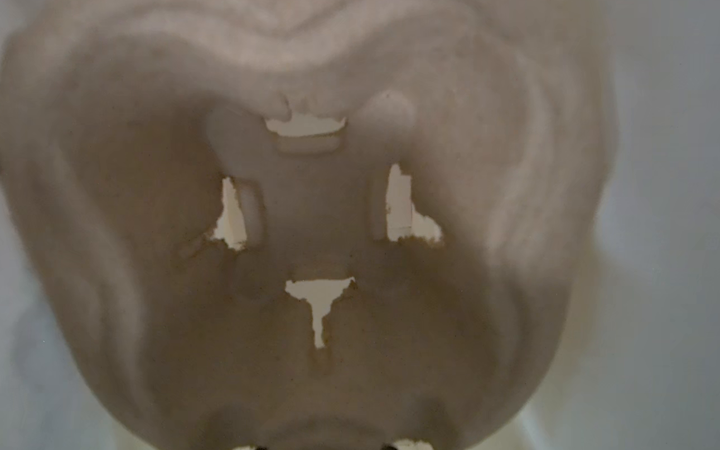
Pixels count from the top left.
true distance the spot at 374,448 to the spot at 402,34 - 8.2 cm
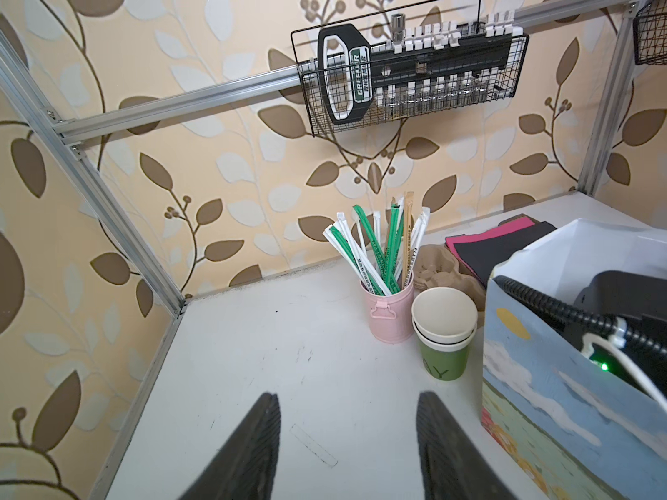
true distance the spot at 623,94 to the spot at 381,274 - 72.0 cm
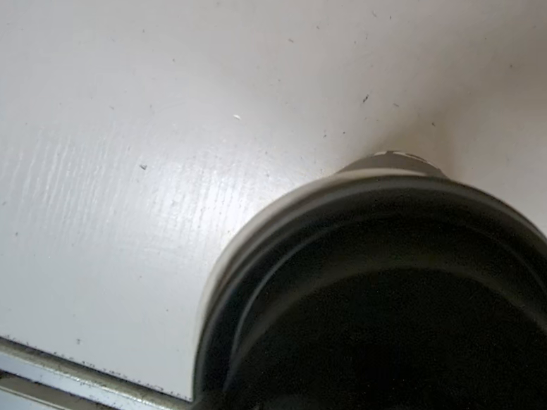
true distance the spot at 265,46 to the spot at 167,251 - 10.3 cm
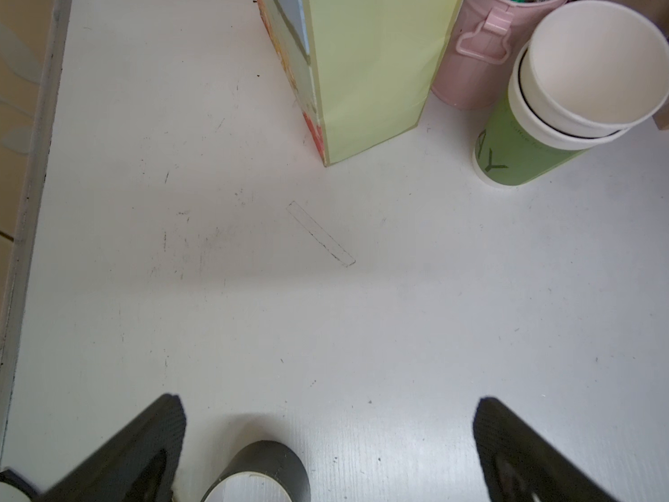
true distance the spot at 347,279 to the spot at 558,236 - 21.3 cm
